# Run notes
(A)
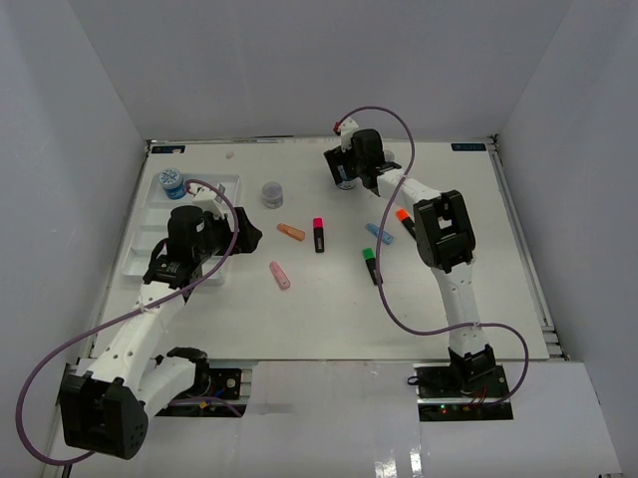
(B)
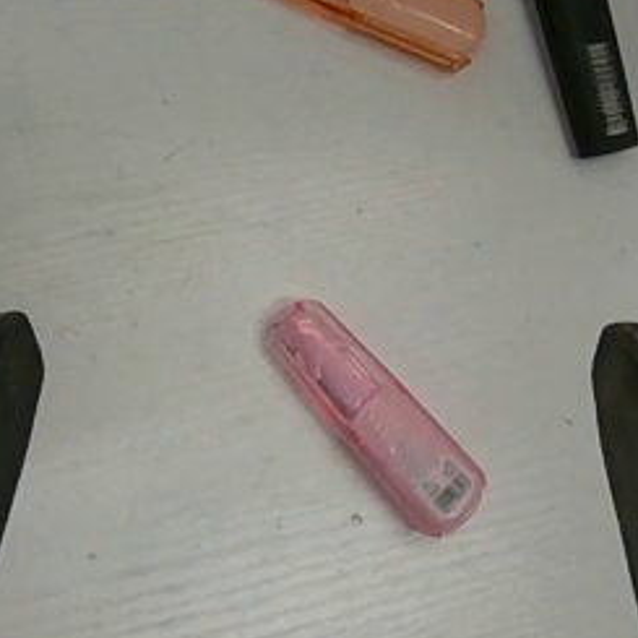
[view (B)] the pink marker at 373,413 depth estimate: 31 centimeters
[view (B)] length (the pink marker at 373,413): 9 centimeters
